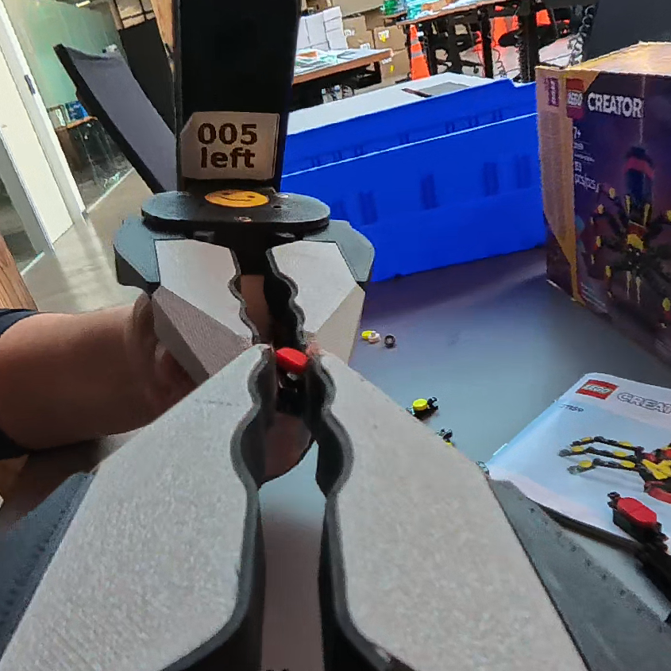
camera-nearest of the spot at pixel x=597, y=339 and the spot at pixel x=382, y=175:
The spot at pixel x=597, y=339.
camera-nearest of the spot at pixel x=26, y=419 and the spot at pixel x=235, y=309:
The spot at pixel x=235, y=309.
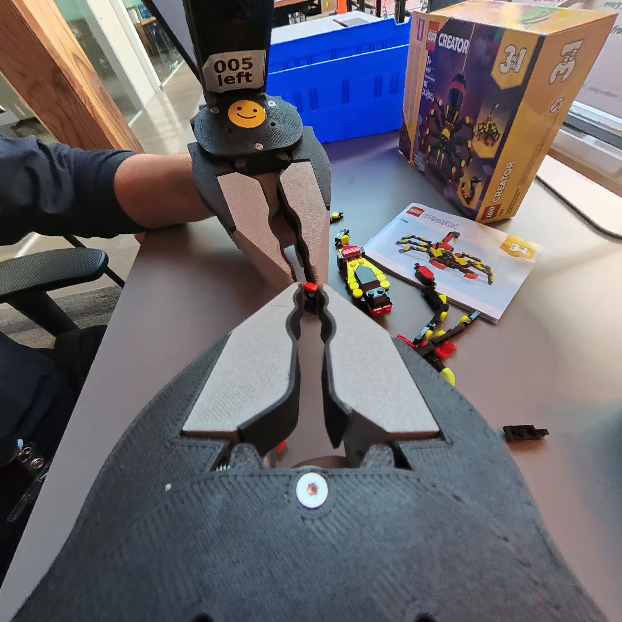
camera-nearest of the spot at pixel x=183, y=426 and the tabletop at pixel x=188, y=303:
The spot at pixel x=183, y=426.
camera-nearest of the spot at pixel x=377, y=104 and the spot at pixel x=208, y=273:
The spot at pixel x=208, y=273.
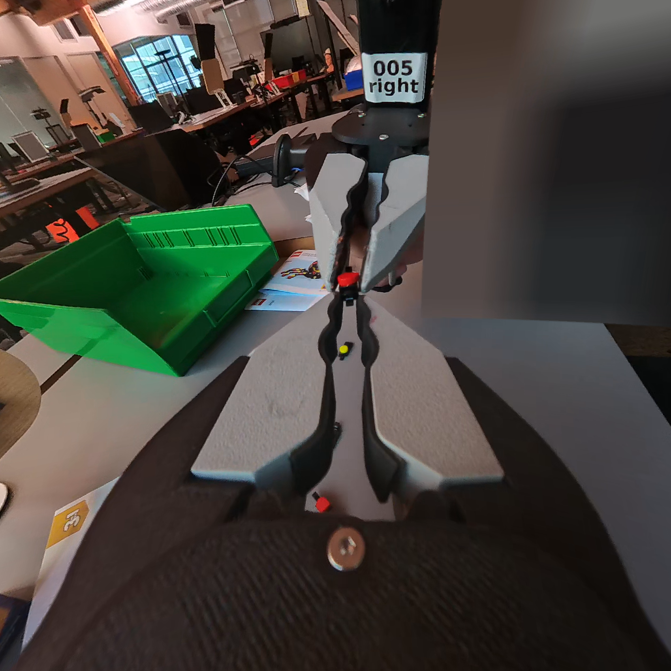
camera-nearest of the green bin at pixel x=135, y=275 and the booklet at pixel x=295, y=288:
The booklet.
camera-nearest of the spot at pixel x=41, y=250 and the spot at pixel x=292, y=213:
The spot at pixel x=292, y=213.
